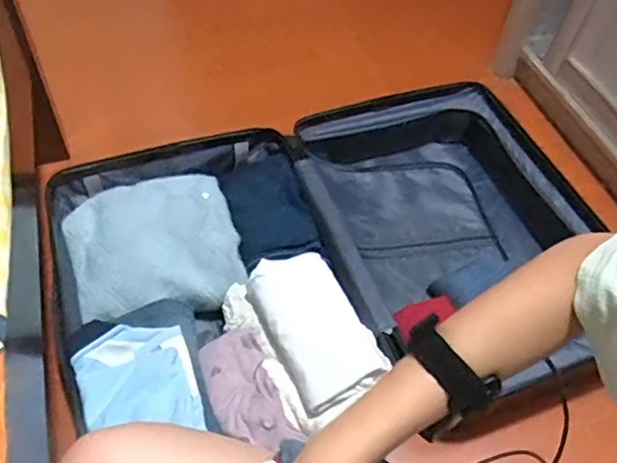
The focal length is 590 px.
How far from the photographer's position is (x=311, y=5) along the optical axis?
60.46 inches

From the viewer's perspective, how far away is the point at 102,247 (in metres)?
0.894

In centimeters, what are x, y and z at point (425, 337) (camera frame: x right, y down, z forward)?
(7.2, 6.6, 36.1)

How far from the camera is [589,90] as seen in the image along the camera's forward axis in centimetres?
105.5

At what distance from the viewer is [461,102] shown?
1.083 m

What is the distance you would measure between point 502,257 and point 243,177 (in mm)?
464

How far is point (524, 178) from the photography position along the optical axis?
1.003m

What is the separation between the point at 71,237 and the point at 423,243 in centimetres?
58.4

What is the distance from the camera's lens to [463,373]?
35.1 centimetres

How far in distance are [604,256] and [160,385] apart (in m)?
0.547

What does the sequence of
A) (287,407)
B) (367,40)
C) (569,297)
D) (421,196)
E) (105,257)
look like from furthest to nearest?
(367,40) > (421,196) > (105,257) > (287,407) > (569,297)

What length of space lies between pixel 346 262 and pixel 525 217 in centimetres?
36.4

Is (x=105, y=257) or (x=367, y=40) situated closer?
(x=105, y=257)

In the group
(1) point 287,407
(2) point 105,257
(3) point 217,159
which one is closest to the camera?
(1) point 287,407

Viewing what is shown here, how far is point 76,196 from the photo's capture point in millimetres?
953

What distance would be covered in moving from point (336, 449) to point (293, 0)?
144.1 cm

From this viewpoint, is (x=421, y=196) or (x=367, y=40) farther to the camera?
(x=367, y=40)

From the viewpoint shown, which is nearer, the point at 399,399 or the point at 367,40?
the point at 399,399

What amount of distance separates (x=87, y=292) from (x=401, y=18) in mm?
1017

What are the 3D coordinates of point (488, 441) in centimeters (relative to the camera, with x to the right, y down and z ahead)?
(25.8, 30.1, 84.0)

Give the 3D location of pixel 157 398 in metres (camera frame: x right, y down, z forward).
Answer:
(-0.184, 0.203, 0.711)

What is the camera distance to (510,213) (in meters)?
1.048

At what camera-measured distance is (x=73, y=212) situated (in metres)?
0.933
